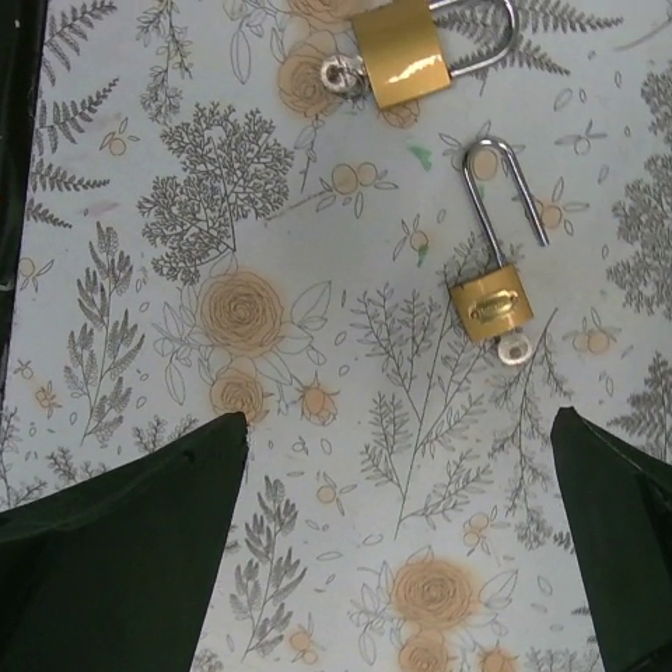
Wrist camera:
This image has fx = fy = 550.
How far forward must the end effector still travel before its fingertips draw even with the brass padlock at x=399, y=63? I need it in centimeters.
Roughly 14.1 centimeters ahead of the tips.
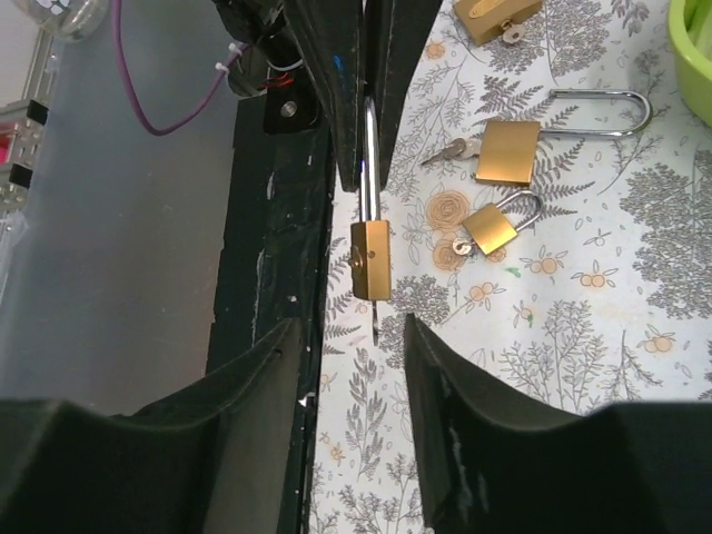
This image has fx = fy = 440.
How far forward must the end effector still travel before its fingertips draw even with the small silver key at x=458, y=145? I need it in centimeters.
Roughly 25.6 centimeters ahead of the tips.
